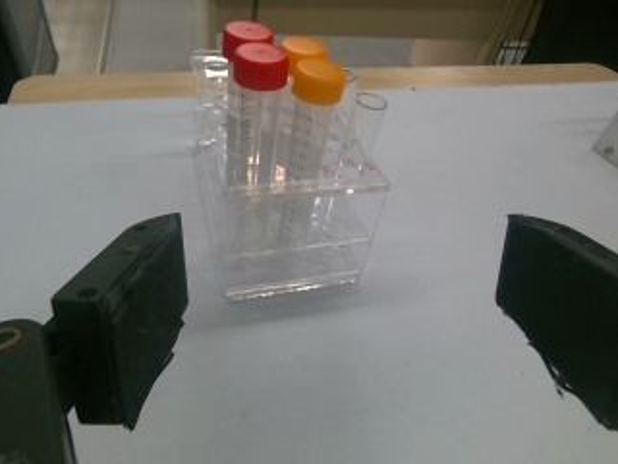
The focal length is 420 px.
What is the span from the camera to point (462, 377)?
211 millimetres

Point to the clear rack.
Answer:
(292, 223)

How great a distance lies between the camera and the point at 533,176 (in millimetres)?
358

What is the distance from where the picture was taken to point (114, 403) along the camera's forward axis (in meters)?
0.065

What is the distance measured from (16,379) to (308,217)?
0.523 ft

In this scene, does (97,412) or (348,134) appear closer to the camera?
(97,412)

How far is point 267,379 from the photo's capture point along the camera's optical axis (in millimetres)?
196

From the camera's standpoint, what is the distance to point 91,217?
0.258m

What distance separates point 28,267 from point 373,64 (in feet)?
7.500

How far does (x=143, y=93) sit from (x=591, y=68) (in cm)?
64.4

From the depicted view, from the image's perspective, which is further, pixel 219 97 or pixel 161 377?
pixel 219 97

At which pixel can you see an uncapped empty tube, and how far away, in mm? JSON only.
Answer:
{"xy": [369, 120], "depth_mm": 188}

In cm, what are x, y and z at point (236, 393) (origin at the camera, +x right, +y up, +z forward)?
(-3.3, -7.3, 19.0)

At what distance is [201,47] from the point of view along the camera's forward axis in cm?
216.2

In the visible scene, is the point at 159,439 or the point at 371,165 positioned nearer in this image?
the point at 159,439

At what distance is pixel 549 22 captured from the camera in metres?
1.347

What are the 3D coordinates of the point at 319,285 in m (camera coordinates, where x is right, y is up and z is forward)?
(0.006, -0.030, 0.240)

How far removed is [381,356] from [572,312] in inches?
5.66

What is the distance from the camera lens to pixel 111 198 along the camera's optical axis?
274 mm
